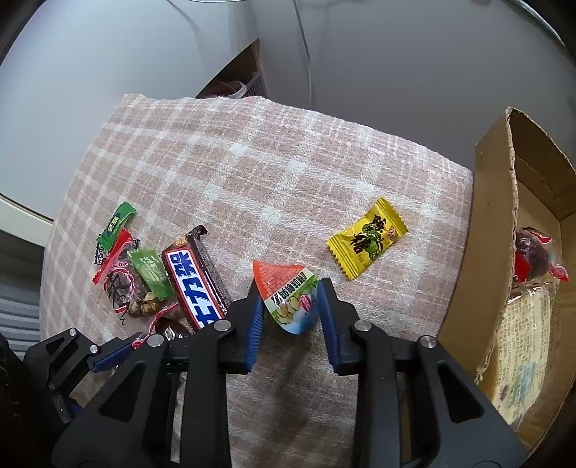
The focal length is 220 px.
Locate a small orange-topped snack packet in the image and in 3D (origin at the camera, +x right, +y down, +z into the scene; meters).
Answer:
[288, 295], at (0.000, 0.034, 0.108)

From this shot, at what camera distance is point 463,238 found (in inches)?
4.67

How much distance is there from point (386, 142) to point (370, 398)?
160 mm

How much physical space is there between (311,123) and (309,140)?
18 millimetres

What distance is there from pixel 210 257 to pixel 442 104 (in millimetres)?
584

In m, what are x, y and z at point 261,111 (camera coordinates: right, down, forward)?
(-0.023, -0.097, 0.166)

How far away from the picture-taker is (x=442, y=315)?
10.8cm

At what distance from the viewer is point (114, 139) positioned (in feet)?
0.627

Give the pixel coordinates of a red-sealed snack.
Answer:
(536, 259)

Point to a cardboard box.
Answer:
[486, 252]

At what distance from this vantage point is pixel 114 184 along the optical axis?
6.70 inches

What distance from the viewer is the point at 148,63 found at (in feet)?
0.758

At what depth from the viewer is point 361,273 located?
0.406ft

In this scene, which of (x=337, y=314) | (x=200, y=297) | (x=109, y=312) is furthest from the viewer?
(x=109, y=312)

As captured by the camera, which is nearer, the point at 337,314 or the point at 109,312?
the point at 337,314

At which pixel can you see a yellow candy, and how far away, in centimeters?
(367, 238), 12.0 centimeters

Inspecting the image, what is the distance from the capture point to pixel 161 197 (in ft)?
0.510

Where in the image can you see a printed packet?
[522,346]

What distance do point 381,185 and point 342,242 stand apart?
0.050 metres

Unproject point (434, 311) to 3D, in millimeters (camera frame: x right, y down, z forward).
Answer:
(91, 53, 110)

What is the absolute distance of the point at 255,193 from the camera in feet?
0.479

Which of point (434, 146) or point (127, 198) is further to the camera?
point (434, 146)
